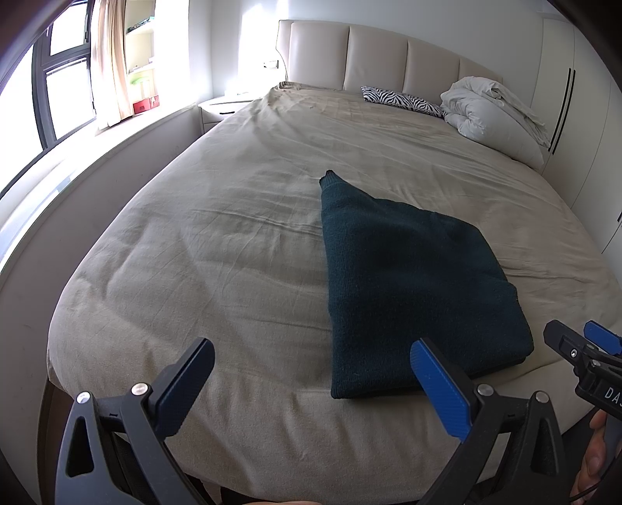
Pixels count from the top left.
The range from the camera to the surface at (481, 301) is 205 millimeters.
Relative to the camera, the surface at (265, 125) sits at a depth of 626 millimeters.
The surface at (377, 319) and the surface at (266, 108) differ in depth, and the closer of them is the surface at (377, 319).
The estimated depth of the surface at (156, 132) from the camera is 1070 millimeters.
The picture puts the surface at (162, 141) at a depth of 1150 millimeters.
The surface at (490, 366) is at a depth of 160 millimeters.
